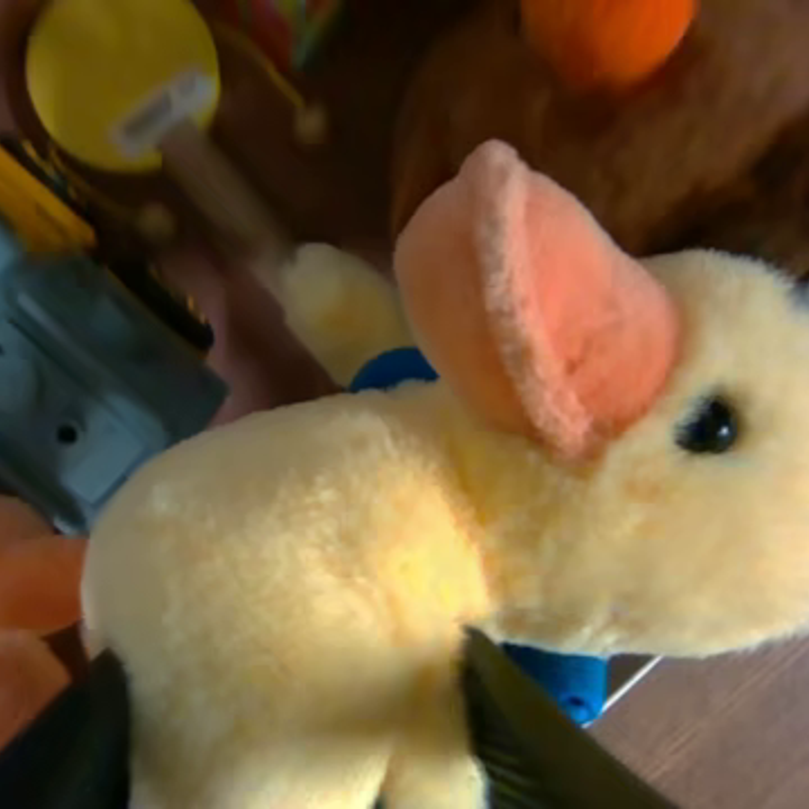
Is the robot's tool lined up with the brown plush near column 738, row 158, allowing 4 cm of error? Return a boolean. False
What advance is still needed to bring the fingertips level with the brown plush near column 738, row 158? In centimetres, please. Leave out the unit. 3.8
